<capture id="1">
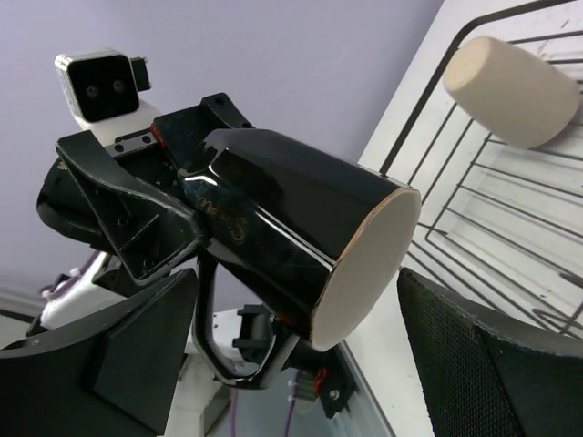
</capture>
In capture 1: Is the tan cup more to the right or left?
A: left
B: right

B

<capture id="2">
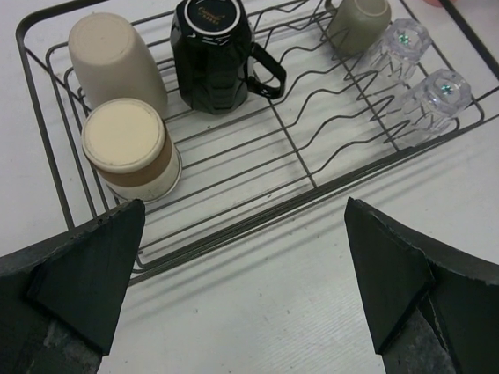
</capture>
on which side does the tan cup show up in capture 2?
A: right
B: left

B

